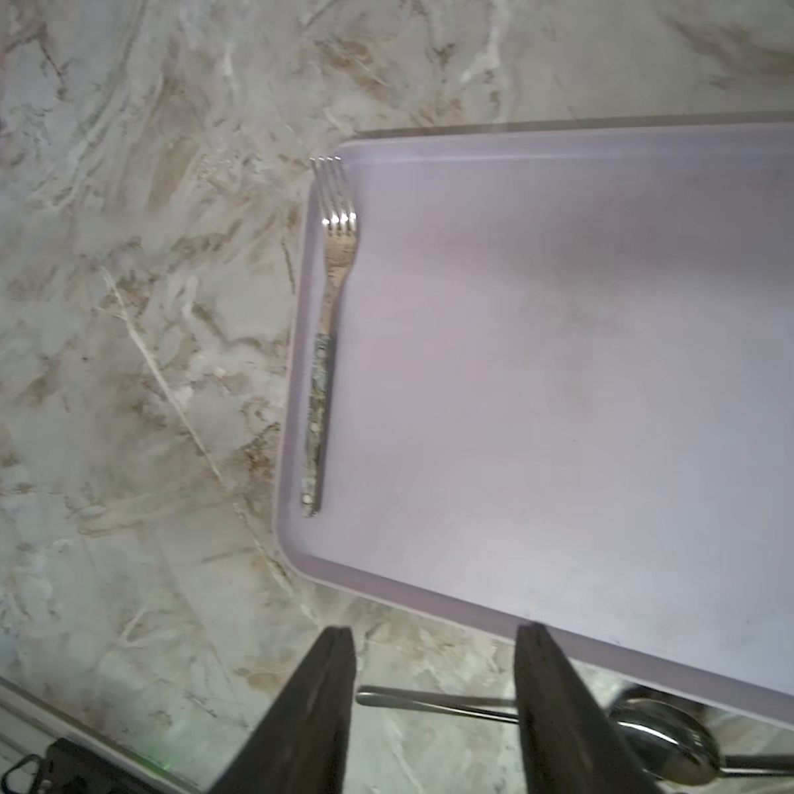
Query: fingertip offset to the pale-handled fork in gripper frame?
Options: right 7.0 cm, down 5.9 cm, forward 25.8 cm | left 7.0 cm, up 5.9 cm, forward 25.8 cm | left 7.0 cm, down 5.9 cm, forward 25.8 cm | right 7.0 cm, up 5.9 cm, forward 25.8 cm
Result: left 7.0 cm, up 5.9 cm, forward 25.8 cm
Query: Where is the lilac tray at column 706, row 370 left-right relative to the gripper fingers, and how far?
Options: left 14.1 cm | right 14.1 cm
Result: right 14.1 cm
Query: After going 30 cm forward, am I still short of the lilac tray?
Options: Yes | No
Result: No
